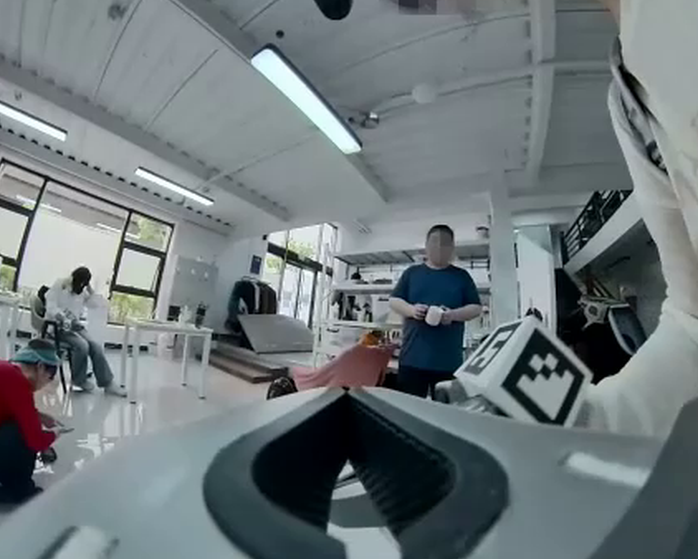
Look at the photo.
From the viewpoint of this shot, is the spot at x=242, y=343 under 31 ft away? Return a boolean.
True

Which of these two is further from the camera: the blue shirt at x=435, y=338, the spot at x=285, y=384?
The spot at x=285, y=384

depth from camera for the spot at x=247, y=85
5.6 ft

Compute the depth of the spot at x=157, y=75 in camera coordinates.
4.8 ft

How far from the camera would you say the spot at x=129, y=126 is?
6.5 ft

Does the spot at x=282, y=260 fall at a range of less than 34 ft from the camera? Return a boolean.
True

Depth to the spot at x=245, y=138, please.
8.0 ft

